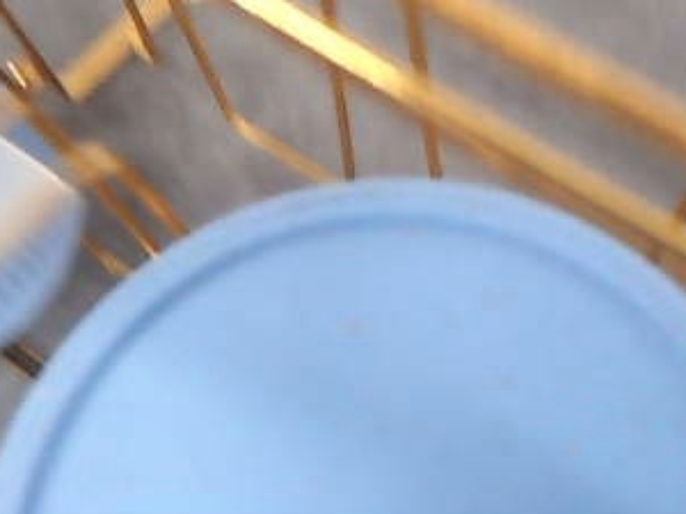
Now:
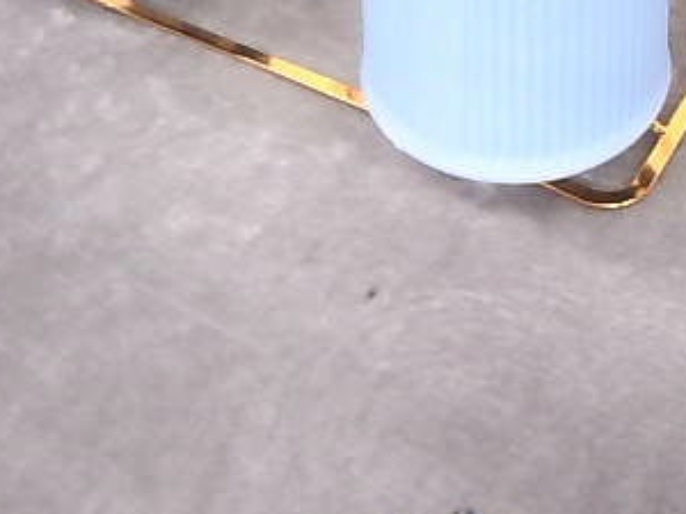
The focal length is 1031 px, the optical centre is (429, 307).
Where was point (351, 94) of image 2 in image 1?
out of view
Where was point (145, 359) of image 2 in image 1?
out of view
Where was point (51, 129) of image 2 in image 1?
out of view
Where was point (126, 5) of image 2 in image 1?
out of view
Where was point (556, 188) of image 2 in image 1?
out of view
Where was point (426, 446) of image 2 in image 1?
out of view
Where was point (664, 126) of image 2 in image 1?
out of view
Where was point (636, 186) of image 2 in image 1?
out of view
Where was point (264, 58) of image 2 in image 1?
hidden
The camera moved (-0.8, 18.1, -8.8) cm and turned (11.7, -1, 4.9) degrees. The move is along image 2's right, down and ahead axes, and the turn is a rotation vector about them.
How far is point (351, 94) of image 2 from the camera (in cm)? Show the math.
Match in image 1: out of view, so can't triangulate
Depth by eye ≈ 33.6 cm
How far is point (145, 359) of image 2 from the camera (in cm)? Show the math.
Match in image 1: out of view, so can't triangulate
Depth by eye ≈ 29.3 cm
